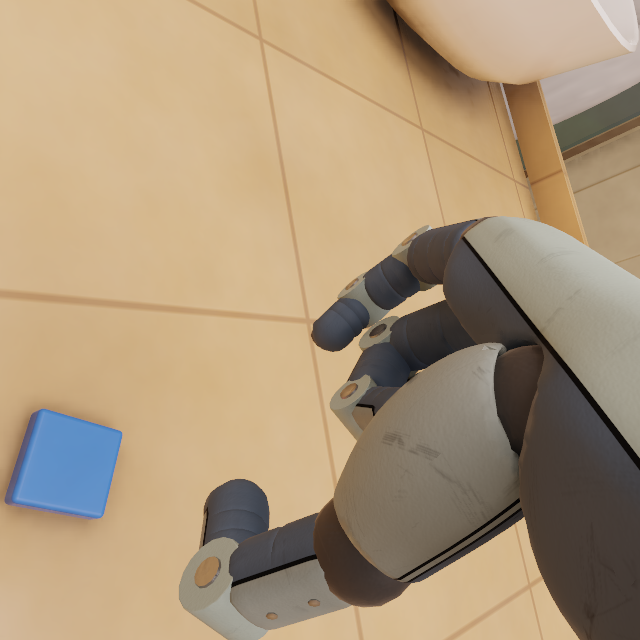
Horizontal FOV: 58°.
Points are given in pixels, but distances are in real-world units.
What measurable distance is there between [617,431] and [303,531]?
0.186 feet

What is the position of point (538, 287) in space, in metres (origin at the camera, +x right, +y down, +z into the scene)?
(0.033, -0.005, 0.088)

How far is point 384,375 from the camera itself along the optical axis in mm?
141

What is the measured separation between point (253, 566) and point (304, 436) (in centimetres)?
21.7

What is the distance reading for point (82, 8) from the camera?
289 millimetres

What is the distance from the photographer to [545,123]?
0.70 m

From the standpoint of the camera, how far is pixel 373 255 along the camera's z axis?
1.370 ft

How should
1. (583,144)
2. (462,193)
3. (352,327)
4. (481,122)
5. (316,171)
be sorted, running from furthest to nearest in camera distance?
(583,144)
(481,122)
(462,193)
(316,171)
(352,327)

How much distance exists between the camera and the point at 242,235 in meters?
0.33

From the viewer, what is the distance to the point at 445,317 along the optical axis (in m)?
0.14

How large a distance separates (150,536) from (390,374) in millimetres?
149

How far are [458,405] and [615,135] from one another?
1864 millimetres

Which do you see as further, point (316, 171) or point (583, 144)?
point (583, 144)

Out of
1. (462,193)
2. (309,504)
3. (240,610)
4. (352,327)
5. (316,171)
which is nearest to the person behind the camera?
(240,610)

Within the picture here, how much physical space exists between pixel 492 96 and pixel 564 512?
29.07 inches

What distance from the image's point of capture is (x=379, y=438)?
0.09 meters

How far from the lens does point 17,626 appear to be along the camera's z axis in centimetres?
19.4

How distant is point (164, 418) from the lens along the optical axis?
257 mm

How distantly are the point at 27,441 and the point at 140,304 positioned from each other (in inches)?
3.16

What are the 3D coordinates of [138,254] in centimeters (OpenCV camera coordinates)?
(-8.5, -3.1, 27.1)

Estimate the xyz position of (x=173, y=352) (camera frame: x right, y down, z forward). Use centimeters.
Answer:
(-6.8, 1.5, 27.0)

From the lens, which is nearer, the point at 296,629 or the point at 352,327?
the point at 352,327

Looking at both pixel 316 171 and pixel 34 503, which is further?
pixel 316 171
